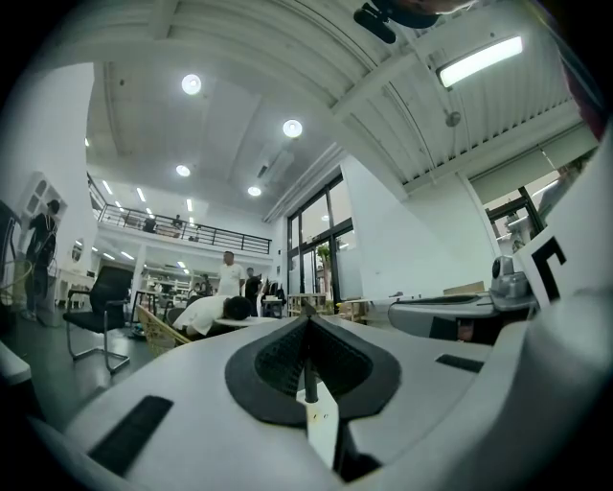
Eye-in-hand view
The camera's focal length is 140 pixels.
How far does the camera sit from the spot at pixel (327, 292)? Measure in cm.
375.6

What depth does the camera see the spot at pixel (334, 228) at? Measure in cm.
379.7

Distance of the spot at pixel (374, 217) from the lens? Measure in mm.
2669

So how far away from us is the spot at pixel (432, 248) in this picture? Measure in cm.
177.9

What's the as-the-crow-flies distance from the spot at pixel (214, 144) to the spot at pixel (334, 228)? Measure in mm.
4467

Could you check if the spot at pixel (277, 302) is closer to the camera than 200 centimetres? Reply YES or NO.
NO

